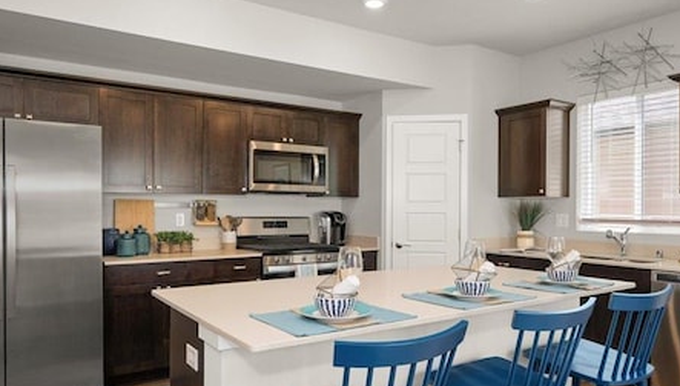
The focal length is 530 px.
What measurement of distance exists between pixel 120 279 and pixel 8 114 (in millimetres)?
1326

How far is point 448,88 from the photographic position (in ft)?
15.9

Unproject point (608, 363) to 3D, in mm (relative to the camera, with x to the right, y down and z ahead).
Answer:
(1209, 766, 2301)

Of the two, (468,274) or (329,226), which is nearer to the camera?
(468,274)

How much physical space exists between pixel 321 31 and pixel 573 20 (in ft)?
6.51

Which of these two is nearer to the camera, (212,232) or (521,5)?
(521,5)

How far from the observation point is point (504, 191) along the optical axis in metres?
4.89

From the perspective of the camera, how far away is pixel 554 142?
462 cm

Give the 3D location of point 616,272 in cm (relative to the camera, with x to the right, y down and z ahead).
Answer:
(194, 56, 362)

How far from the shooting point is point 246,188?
463 cm

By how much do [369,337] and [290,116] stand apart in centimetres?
324

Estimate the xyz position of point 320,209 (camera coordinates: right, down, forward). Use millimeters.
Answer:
(-202, 179, 5451)

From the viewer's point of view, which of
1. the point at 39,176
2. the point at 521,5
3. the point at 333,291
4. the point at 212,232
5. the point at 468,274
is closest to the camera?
the point at 333,291

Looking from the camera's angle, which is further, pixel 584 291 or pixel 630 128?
pixel 630 128

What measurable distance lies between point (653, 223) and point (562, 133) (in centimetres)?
108

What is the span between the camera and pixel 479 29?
442 cm

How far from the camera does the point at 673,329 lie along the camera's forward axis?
3.29 metres

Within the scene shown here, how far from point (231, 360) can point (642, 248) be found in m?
3.63

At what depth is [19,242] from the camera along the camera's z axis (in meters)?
3.15

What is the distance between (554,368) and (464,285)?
1.53 feet

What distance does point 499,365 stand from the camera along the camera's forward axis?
86.1 inches

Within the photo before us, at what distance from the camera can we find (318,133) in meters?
5.09

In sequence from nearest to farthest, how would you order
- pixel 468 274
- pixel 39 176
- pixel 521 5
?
pixel 468 274 < pixel 39 176 < pixel 521 5
